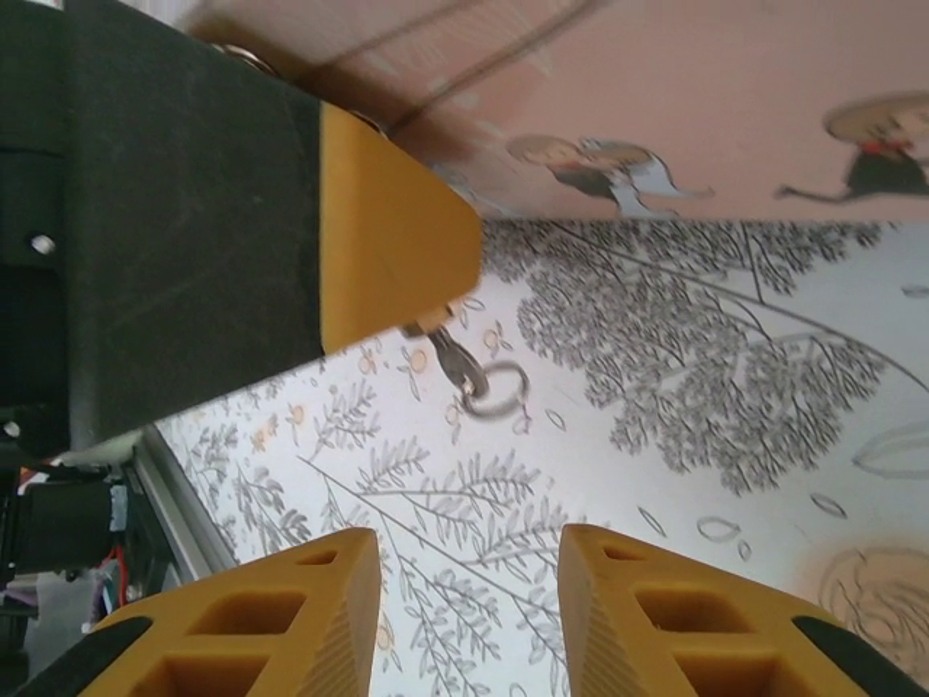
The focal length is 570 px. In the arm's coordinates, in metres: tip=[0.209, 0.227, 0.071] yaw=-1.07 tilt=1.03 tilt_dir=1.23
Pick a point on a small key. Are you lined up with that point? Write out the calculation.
Small key: pixel (462, 363)
Where the gripper would land, going straight down: (655, 534)
Error right in the image ≈ -0.064 m
Error up in the image ≈ 0.050 m
Image right, in the arm's axes = (cos(yaw), sin(yaw)) = (cos(-1.07), sin(-1.07)) = (0.480, -0.877)
Image up, in the arm's axes = (-sin(yaw), cos(yaw)) = (0.877, 0.480)
Move = error right * image right + error up * image up = -0.064 * (0.480, -0.877) + 0.050 * (0.877, 0.480) = (0.013, 0.080) m
New position = tip + move = (0.209, 0.227) + (0.013, 0.080) = (0.222, 0.307) m
Length of the move = sqrt(0.013^2 + 0.080^2) = 0.081 m
Lined up (within 0.02 m)? 0.081 >= 0.02, so no
